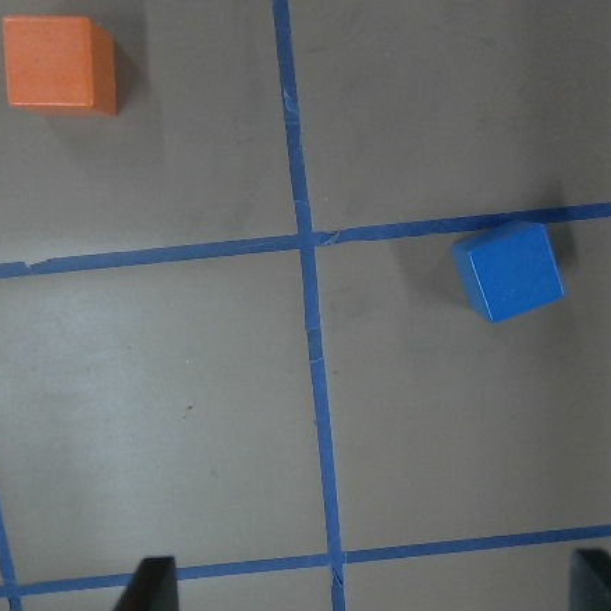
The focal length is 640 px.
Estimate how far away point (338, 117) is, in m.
0.421
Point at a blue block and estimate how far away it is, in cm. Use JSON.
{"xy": [508, 272], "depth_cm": 39.5}
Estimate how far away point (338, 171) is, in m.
0.428
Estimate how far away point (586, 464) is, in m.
0.476
